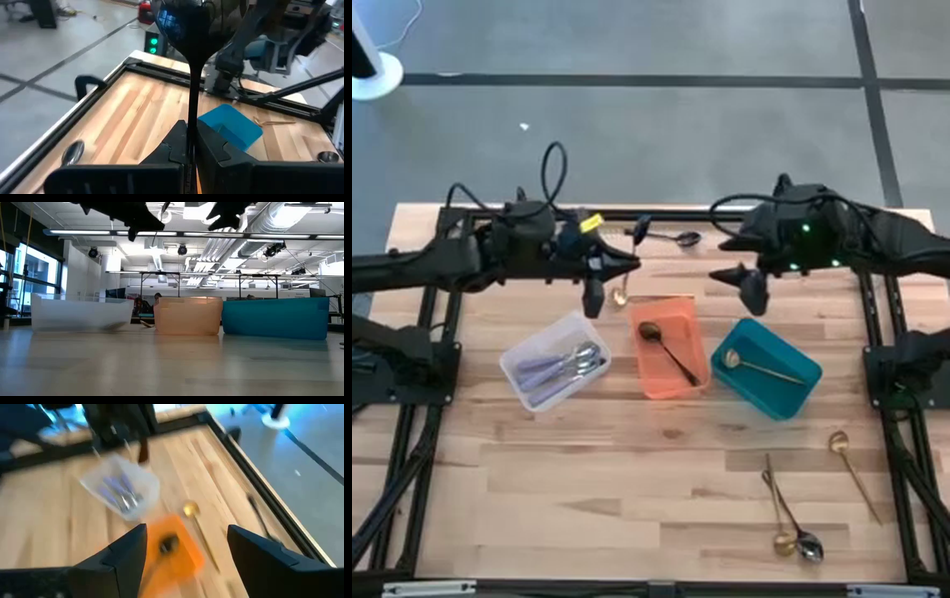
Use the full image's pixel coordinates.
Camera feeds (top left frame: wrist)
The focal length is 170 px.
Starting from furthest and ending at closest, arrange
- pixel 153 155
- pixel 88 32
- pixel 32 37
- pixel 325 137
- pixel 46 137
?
pixel 88 32, pixel 32 37, pixel 325 137, pixel 46 137, pixel 153 155

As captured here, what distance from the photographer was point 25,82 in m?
1.803

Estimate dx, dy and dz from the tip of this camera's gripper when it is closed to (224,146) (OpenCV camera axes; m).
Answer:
(0.011, 0.000, -0.039)

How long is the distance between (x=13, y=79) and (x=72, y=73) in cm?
55.4

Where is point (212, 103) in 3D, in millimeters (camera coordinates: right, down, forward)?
(135, 17, 598)

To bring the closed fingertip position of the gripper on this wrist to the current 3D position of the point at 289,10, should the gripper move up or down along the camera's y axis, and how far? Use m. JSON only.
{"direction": "up", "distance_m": 0.126}

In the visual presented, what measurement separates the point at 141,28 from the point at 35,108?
2.570 m

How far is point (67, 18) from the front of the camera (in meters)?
3.304

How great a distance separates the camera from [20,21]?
2899 millimetres

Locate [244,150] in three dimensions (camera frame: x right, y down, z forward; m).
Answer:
(0.186, 0.133, 0.448)

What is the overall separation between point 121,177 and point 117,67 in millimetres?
657

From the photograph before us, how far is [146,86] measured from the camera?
23.95 inches

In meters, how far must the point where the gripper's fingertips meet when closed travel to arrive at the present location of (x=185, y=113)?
0.431

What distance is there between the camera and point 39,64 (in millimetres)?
2085

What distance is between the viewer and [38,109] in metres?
1.551

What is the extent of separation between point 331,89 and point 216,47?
361.0 centimetres

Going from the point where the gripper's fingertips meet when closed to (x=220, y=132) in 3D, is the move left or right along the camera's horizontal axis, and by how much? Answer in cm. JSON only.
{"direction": "right", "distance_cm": 12.5}

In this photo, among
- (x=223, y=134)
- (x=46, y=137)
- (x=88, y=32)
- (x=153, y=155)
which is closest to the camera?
(x=153, y=155)

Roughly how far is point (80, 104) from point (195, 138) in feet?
1.534

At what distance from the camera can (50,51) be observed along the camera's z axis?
234.1cm

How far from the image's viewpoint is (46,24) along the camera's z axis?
2841mm

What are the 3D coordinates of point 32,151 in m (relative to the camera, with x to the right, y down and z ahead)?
(-0.289, 0.109, 0.355)

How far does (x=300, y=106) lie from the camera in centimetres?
63.3

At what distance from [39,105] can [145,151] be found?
1.649 metres

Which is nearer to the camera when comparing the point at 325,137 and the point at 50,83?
the point at 325,137

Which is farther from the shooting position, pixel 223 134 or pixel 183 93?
pixel 183 93

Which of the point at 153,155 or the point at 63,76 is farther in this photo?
the point at 63,76
